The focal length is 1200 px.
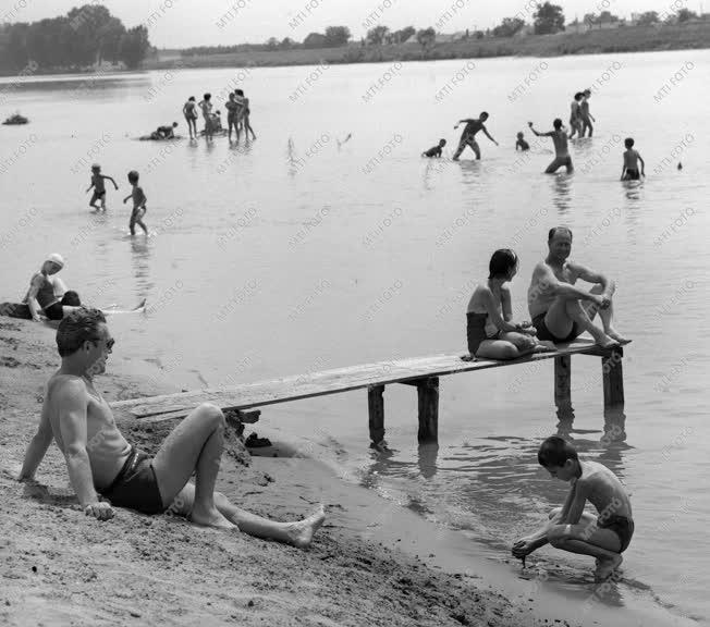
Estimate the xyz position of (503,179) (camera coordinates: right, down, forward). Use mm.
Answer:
(3816, -3453, 30750)

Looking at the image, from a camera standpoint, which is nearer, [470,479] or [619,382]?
[470,479]

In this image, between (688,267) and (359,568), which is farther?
(688,267)

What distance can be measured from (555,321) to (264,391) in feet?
9.38

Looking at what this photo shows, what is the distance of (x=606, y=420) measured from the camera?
36.5 feet

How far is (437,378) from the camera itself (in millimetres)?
10398

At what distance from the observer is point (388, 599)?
6156mm

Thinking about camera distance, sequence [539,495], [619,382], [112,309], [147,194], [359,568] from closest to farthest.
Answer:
1. [359,568]
2. [539,495]
3. [619,382]
4. [112,309]
5. [147,194]

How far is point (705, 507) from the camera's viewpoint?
8.84 m

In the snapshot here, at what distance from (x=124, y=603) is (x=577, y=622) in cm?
283

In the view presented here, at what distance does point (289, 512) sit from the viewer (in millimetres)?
8055

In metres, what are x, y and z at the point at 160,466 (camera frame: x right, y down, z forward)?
(-1.02, 0.80, 6.30)

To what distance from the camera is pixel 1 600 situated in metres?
4.79

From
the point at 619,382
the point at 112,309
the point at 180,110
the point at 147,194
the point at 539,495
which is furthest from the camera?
the point at 180,110

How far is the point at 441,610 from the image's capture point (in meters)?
6.25

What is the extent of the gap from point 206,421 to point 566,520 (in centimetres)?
247

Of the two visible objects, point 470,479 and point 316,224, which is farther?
point 316,224

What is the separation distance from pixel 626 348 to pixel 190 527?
8.15m

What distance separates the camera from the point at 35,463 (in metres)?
6.42

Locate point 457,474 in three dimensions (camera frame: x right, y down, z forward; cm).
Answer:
(84, 131, 974)

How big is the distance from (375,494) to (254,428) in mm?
1823

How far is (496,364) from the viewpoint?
10.5 metres

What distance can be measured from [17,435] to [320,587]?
311 centimetres
